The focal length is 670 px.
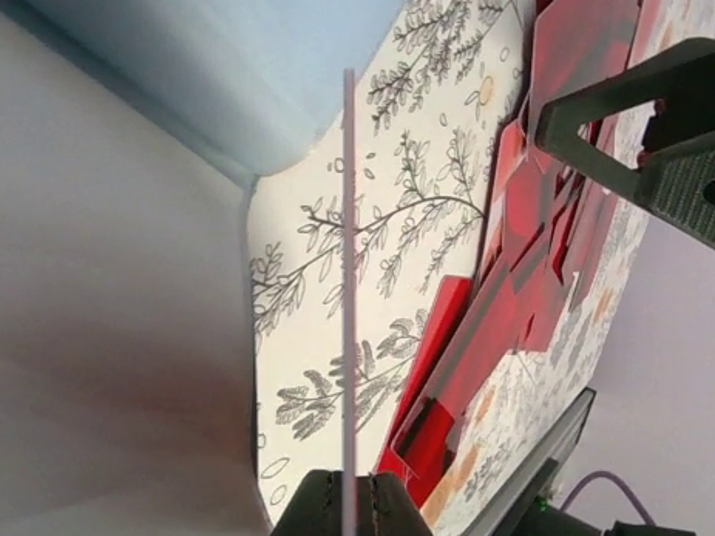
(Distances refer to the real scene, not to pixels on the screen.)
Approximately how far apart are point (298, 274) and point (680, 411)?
2.556ft

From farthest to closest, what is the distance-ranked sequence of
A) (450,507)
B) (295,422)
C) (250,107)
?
(450,507), (295,422), (250,107)

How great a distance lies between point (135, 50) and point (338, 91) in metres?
0.035

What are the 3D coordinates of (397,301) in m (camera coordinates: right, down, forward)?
(0.012, 0.010, 0.197)

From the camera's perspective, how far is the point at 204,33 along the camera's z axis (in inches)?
3.17

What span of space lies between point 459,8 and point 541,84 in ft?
0.239

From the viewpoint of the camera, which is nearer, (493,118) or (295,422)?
(295,422)

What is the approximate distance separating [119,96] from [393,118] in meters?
0.081

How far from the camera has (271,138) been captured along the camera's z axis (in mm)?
101

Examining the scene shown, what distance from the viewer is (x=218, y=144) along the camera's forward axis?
0.101m

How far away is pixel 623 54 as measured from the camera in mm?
327

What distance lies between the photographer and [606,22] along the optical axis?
0.911ft

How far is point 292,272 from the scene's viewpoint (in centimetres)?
14.1

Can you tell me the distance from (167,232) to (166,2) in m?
0.038

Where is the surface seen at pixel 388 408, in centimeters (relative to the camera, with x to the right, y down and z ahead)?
(1.0, 4.6, 22.1)

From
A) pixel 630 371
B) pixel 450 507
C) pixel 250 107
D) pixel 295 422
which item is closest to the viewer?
pixel 250 107

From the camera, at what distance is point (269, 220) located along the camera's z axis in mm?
128

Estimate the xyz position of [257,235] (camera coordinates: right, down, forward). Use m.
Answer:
(-0.019, -0.006, 0.126)

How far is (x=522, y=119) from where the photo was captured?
0.230 meters

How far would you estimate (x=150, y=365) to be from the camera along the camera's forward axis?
0.366 feet

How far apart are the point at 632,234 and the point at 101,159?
2.094 ft

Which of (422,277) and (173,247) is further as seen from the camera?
(422,277)
